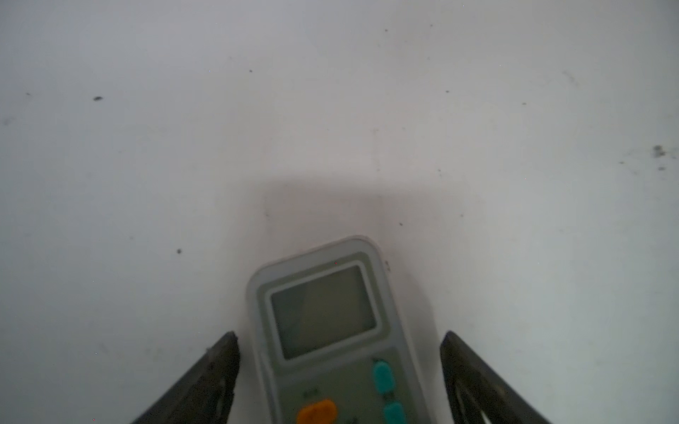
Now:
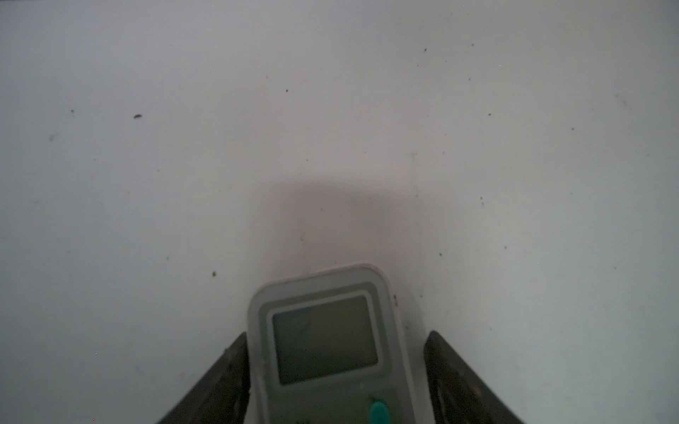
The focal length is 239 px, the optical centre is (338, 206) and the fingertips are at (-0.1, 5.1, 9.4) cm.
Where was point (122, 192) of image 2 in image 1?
[82, 175]
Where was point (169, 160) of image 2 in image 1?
[132, 143]
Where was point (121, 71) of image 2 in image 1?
[79, 53]
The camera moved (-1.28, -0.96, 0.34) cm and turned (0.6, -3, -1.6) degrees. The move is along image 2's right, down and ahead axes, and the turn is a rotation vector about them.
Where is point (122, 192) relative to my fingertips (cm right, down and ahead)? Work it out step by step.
Same point in image 1: (82, 175)
Lens distortion: small
Without the rotation = (82, 175) rotated by (-0.6, 3, 1.6) degrees = (109, 172)
Parallax in y = 172 - 192 = -20 px
Pixels from centre = 172 - 206 = -34 px
Depth = (focal length * move down - pixels from centre * move ahead) / parallax = (239 * (-0.96) - (-34) * 0.34) / (-20) = (-229.44 - (-11.56)) / (-20) = -217.88 / (-20) = 10.9 cm
Right of the camera = (x - centre x) * depth / focal length = (122 - 338) * 10.9 / 239 = -9.9 cm
Down from the camera = (y - centre y) * depth / focal length = (192 - 206) * 10.9 / 239 = -0.6 cm
From the fingertips = (right, down, depth) - fingertips = (-9.9, -0.6, 10.9) - (-0.1, 5.1, 9.4) = (-9.8, -5.7, 1.5) cm
If I closed now, would that point be between the fingertips? no
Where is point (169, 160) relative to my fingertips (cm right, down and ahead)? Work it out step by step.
Same point in image 1: (132, 143)
Lens distortion: small
Without the rotation = (132, 143) rotated by (-0.6, 3, 1.6) degrees = (155, 143)
Parallax in y = 143 - 160 = -17 px
Pixels from centre = 143 - 206 = -63 px
Depth = (focal length * move down - pixels from centre * move ahead) / parallax = (239 * (-0.96) - (-63) * 0.34) / (-17) = (-229.44 - (-21.42)) / (-17) = -208.02 / (-17) = 12.2 cm
Right of the camera ≈ -8.6 cm
Down from the camera ≈ -2.2 cm
From the fingertips = (right, down, depth) - fingertips = (-8.6, -2.2, 12.2) - (-0.1, 5.1, 9.4) = (-8.5, -7.3, 2.8) cm
If I closed now, would that point be between the fingertips? no
